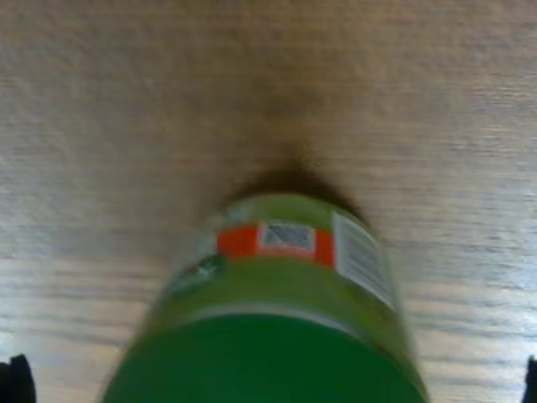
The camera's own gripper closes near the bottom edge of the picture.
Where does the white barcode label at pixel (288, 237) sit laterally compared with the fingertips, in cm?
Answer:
0.5 right
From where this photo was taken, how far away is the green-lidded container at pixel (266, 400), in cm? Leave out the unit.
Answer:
7.3
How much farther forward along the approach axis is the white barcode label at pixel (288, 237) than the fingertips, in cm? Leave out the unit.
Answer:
3.0
